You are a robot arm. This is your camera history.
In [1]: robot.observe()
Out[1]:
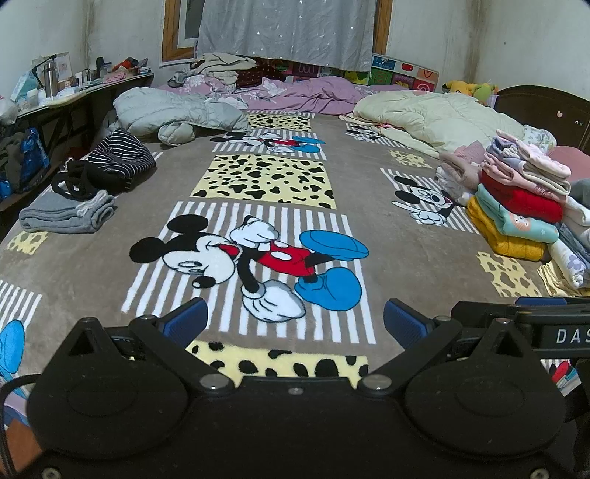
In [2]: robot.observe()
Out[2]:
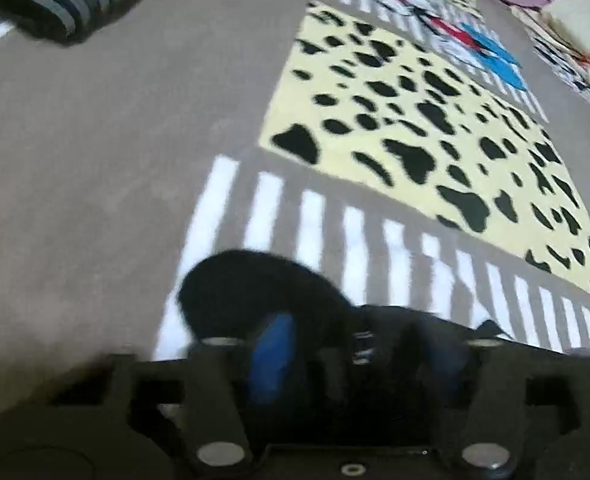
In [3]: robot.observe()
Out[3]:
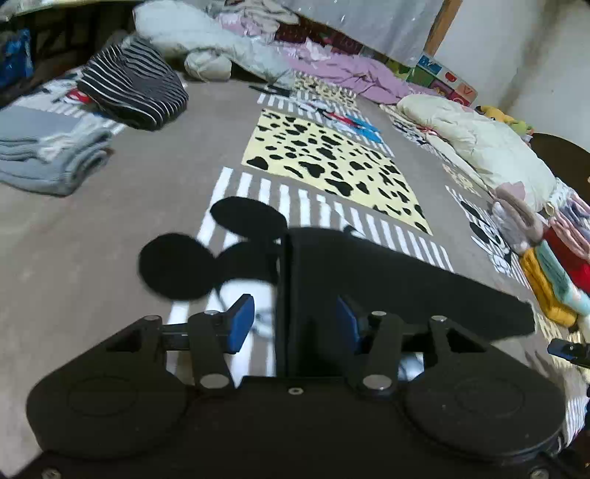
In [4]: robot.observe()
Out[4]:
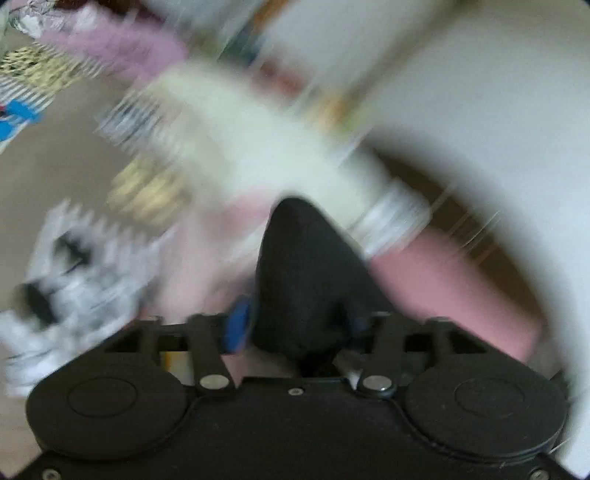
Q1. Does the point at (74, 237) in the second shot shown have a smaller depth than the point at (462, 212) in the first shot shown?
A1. Yep

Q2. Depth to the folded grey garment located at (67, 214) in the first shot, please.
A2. About 39 cm

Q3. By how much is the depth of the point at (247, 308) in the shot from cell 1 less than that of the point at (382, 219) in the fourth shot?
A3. 55 cm

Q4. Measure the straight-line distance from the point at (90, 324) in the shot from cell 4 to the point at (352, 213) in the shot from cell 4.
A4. About 75 cm

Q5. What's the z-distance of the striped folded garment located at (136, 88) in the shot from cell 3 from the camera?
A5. About 31 cm

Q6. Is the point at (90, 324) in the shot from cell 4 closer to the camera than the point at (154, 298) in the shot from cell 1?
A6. Yep

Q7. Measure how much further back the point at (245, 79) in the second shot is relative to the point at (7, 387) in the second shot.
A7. About 15 cm

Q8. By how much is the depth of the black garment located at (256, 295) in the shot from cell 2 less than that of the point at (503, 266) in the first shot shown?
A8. 27 cm

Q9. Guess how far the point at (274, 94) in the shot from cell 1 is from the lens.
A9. About 130 cm

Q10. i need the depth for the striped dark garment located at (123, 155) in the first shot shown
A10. About 60 cm

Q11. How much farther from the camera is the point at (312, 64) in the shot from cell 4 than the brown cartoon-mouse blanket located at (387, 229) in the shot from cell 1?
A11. 82 cm

